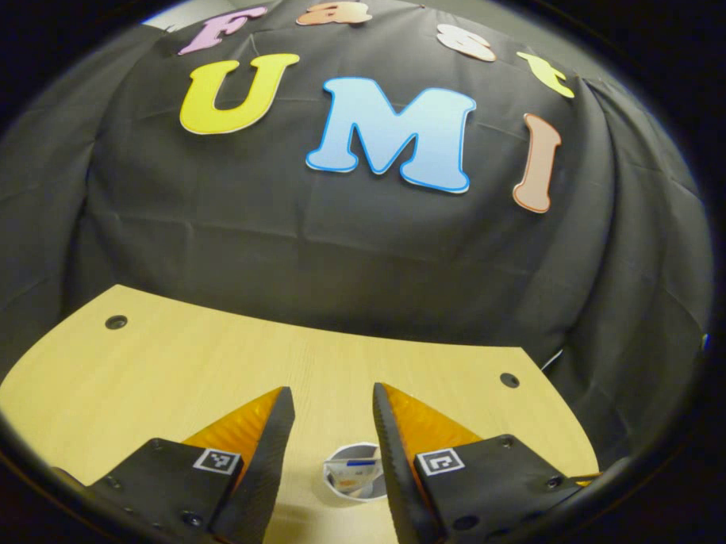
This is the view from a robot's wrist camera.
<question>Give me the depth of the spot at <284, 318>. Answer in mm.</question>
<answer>695 mm</answer>
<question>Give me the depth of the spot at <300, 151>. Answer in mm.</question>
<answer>571 mm</answer>
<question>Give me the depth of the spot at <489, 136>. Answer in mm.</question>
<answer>564 mm</answer>
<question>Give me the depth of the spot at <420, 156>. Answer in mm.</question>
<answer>582 mm</answer>
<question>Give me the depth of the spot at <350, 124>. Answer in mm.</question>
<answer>550 mm</answer>
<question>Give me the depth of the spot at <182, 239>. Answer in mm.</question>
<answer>587 mm</answer>
